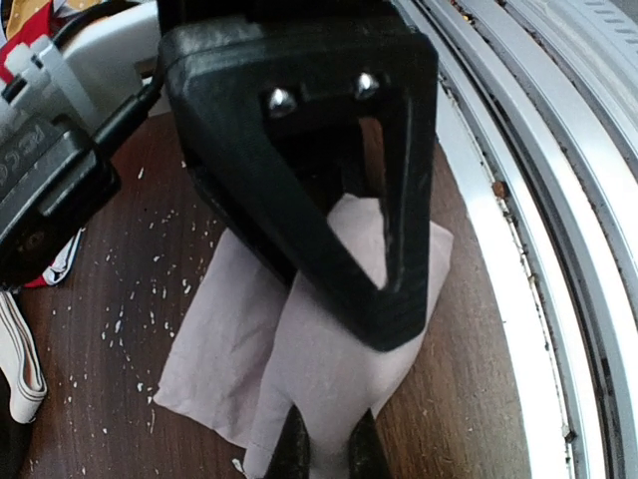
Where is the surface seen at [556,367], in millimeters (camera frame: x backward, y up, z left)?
(-105, -47, -90)

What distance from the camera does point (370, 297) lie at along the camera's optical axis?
0.252 ft

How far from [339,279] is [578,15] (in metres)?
0.227

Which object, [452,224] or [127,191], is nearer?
[452,224]

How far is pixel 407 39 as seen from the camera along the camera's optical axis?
68mm

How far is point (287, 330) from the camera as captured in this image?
8.7 centimetres

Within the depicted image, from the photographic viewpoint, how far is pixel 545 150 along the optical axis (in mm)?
120

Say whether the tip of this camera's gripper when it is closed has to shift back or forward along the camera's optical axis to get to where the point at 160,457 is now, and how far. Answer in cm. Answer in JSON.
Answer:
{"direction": "forward", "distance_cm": 3.0}

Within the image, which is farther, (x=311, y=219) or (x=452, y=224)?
(x=452, y=224)

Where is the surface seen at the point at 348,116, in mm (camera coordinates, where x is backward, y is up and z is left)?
(-72, 30, -4)

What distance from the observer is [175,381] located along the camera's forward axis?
0.132 metres

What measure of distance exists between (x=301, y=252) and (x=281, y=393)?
0.151 feet

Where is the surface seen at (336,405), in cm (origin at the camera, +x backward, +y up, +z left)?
(-7.8, -3.9, -0.2)

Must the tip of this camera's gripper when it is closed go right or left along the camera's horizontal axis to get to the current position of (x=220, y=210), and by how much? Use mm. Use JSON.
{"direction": "left", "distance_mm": 36}

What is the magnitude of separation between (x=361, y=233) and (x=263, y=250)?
0.037 meters

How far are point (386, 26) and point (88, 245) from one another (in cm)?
23.3

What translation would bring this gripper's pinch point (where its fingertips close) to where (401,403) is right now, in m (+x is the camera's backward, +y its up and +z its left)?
(-0.011, 0.000, -0.024)

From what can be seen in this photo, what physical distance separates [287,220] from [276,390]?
0.054 metres

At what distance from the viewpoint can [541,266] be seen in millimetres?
121

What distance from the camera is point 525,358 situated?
10.9 cm

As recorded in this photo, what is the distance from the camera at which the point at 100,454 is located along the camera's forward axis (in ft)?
0.439

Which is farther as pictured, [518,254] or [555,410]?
[518,254]

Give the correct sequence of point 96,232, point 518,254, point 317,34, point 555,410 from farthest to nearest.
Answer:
point 96,232
point 518,254
point 555,410
point 317,34

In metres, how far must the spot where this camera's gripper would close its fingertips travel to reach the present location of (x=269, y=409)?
0.020

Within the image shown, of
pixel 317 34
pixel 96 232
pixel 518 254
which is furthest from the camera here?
pixel 96 232

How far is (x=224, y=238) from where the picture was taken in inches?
5.77
